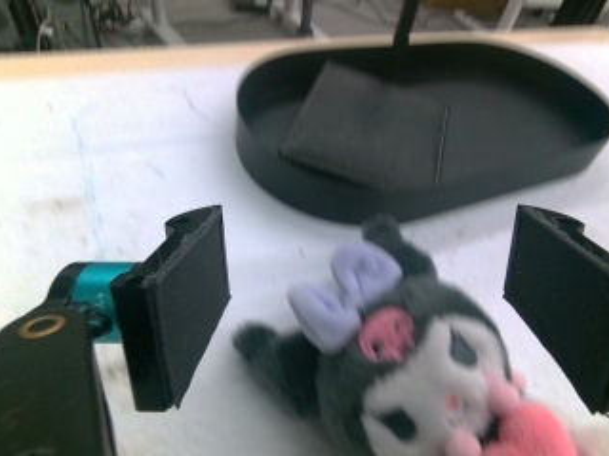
<question>Compute the depth of the spot at pixel (59,27) in camera coordinates. Use a full sentence.</question>
<answer>From the lens, the spot at pixel (59,27) is about 1322 millimetres away.</answer>
<question>Which one is closer up, the spot at pixel (103,312) or the spot at pixel (396,206)? Use a full sentence.</question>
<answer>Weighing the spot at pixel (103,312) against the spot at pixel (396,206) for camera distance, the nearer is the spot at pixel (103,312).</answer>
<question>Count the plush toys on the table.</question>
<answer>There is one plush toy on the table.</answer>
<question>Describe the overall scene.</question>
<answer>A robot gripper with two black jaws is open over a white tabletop, with a black and white plush character lying in front of it. Behind the plush is a black oval tray with a flat dark item inside. Parts of metal stands and cables are visible in the blurry background.</answer>
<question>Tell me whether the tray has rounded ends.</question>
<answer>Yes, the tray has rounded ends.</answer>
<question>The spot located at (370,133) is how far from the camera? Use a full sentence.</question>
<answer>In camera coordinates, the spot located at (370,133) has a depth of 261 millimetres.</answer>
<question>depth check: the spot at pixel (67,88) beyond the spot at pixel (44,217)?</question>
<answer>yes</answer>
